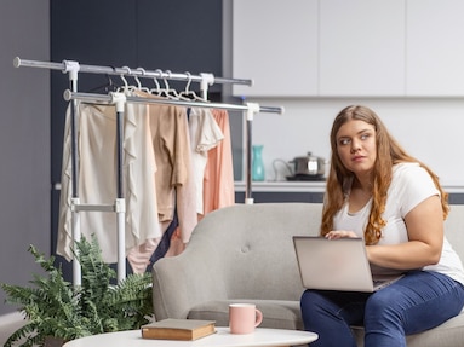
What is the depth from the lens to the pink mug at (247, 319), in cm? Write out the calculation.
Edges: (229, 319), (262, 319)
Real span across the view: about 9.3 cm
Apparent span = 262 - 229 = 33 px
Focal length: about 1090 px
Distance from the camera = focal length * real span / apparent span = 1090 * 9.3 / 33 = 307.2 cm
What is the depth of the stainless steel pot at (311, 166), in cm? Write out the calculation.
Edges: (291, 162), (326, 162)
Real span across the view: about 20.6 cm
Apparent span = 326 - 291 = 35 px
Distance from the camera = focal length * real span / apparent span = 1090 * 20.6 / 35 = 641.5 cm
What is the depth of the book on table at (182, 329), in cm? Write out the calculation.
Edges: (141, 328), (215, 331)
Real span across the view: about 19.9 cm
Apparent span = sqrt((215 - 141)^2 + (331 - 328)^2) = 74 px
Distance from the camera = focal length * real span / apparent span = 1090 * 19.9 / 74 = 293.1 cm
